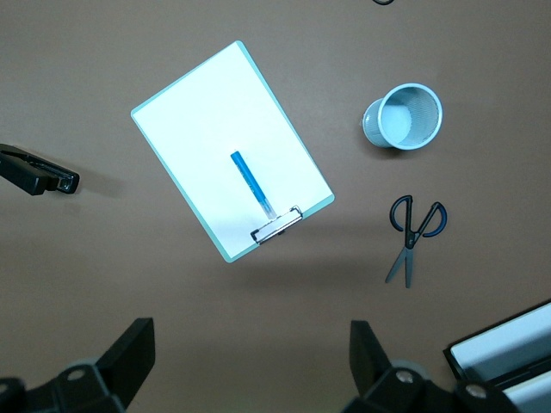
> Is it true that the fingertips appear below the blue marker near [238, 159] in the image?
Yes.
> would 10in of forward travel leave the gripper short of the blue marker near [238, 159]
Yes
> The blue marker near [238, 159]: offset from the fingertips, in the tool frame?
Go 0.051m left, 0.094m up and 0.401m forward.
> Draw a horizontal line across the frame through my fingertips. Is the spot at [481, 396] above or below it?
In the frame, the spot at [481, 396] is below the fingertips.
